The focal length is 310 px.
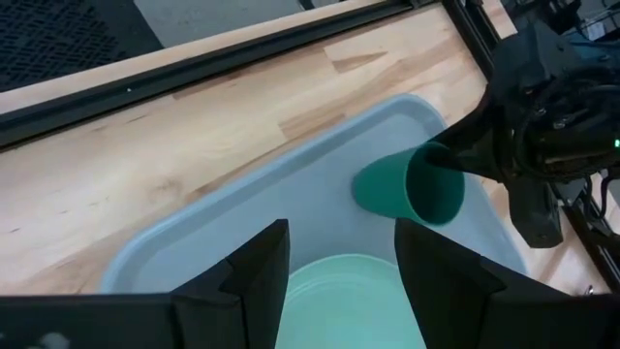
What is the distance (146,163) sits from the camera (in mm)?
288

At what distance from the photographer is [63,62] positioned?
1.701ft

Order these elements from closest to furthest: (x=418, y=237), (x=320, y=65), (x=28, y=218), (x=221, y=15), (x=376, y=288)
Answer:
(x=418, y=237) < (x=28, y=218) < (x=376, y=288) < (x=320, y=65) < (x=221, y=15)

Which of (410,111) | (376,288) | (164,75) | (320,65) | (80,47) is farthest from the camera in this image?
(80,47)

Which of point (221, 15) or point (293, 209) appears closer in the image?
point (293, 209)

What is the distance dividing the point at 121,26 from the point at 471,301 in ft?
2.324

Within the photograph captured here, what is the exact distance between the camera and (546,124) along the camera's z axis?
0.707 feet

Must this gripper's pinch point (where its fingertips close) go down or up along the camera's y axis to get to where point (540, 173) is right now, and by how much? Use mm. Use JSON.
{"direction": "up", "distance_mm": 23}

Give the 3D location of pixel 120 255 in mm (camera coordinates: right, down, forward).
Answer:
(-154, 62, 249)

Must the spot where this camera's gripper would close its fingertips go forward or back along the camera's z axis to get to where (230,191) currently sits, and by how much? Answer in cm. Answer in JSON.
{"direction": "forward", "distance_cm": 19.1}

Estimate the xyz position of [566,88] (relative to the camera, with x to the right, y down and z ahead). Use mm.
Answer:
(162, -57, 199)

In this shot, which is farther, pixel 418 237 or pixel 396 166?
pixel 396 166

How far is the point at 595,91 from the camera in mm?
199

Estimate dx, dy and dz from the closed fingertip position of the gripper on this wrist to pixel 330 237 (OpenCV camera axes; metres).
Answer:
(0.010, 0.048, 0.241)

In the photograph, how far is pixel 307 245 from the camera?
0.337 metres

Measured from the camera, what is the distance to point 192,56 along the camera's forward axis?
321 millimetres

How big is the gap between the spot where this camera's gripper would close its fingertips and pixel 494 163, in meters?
0.202

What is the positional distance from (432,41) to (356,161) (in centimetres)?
28.9

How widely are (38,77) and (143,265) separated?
1.465 feet

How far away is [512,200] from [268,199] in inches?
8.57

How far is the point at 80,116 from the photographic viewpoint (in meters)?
0.267

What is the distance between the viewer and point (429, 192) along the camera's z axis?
12.73 inches

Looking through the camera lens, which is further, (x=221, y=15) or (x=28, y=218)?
(x=221, y=15)

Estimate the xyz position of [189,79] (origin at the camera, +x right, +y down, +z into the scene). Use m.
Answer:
(-0.125, -0.099, 0.316)

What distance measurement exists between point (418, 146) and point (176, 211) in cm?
22.7

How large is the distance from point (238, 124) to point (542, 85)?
267 mm

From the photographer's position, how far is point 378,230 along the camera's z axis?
383 mm
